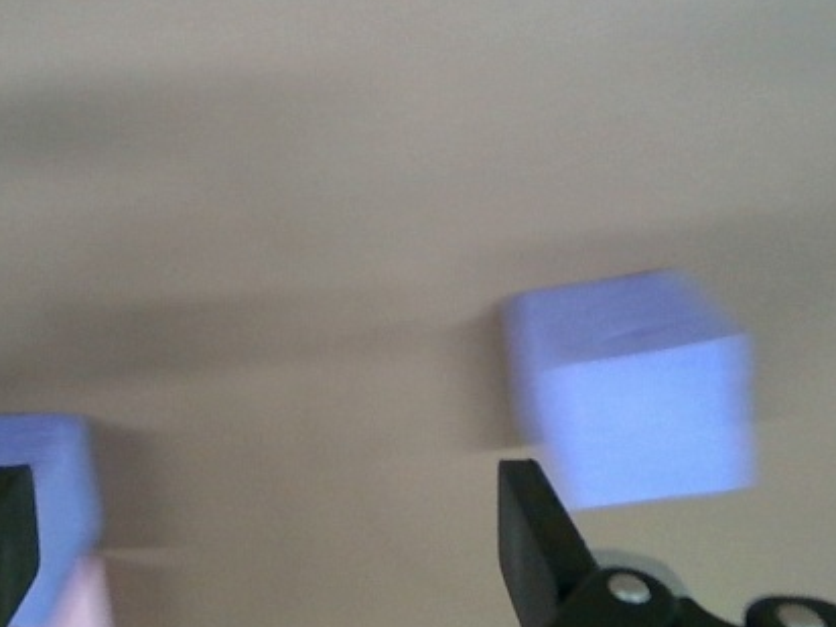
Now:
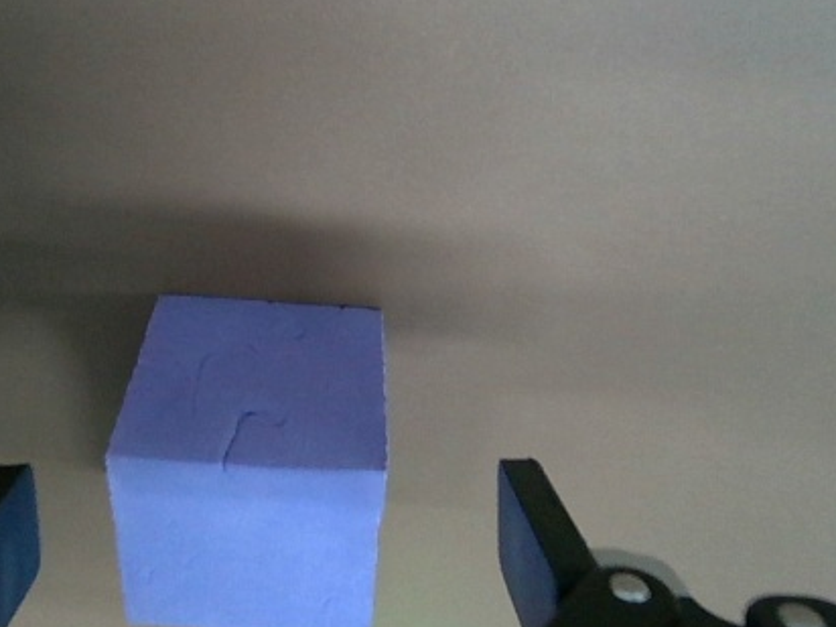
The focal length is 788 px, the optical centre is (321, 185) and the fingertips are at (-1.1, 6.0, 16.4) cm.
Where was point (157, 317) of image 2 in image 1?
[531, 305]
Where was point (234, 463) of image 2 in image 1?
[634, 353]
